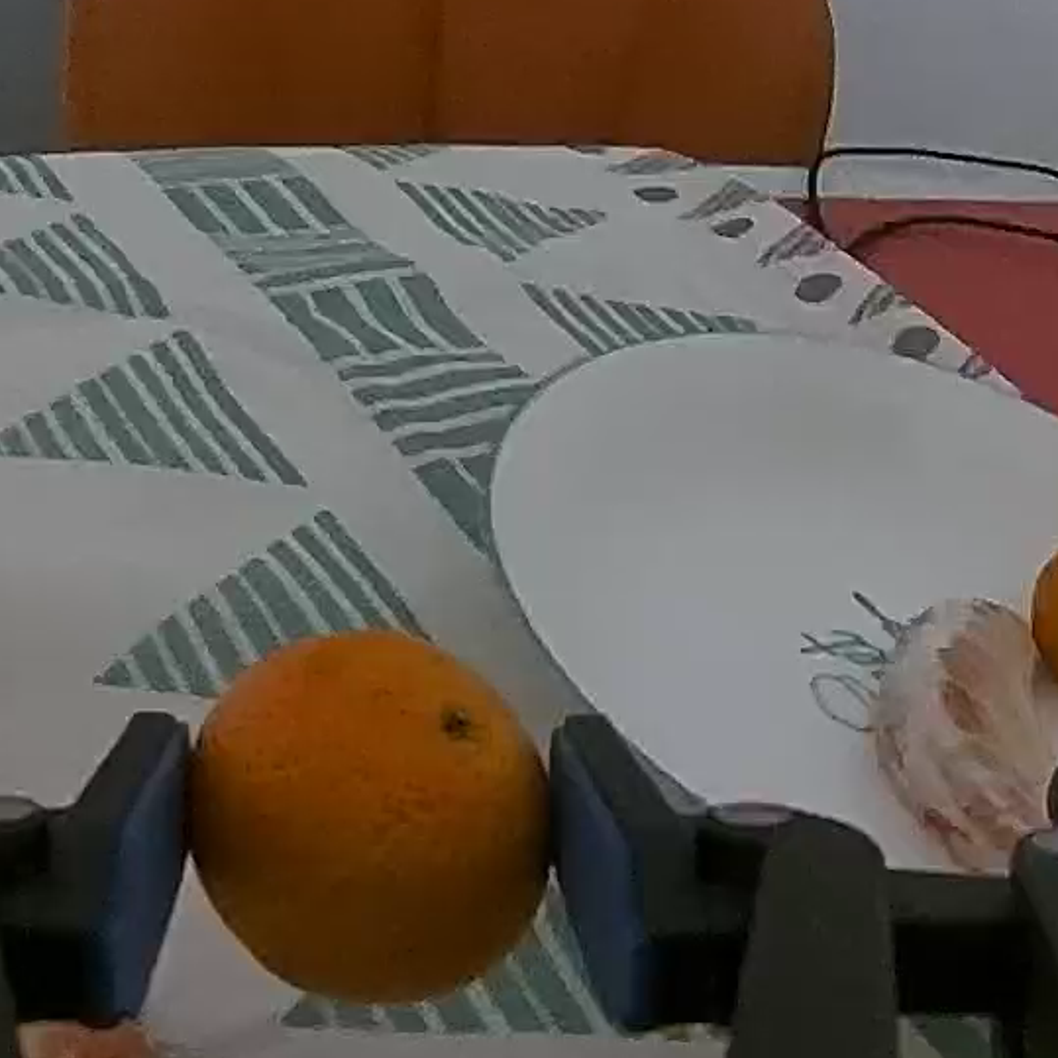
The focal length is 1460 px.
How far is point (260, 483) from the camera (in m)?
0.349
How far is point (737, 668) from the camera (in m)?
0.315
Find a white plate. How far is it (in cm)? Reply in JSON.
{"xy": [713, 521], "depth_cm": 35.0}
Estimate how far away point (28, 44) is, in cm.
168.4
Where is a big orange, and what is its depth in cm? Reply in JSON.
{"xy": [366, 805], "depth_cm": 12.5}
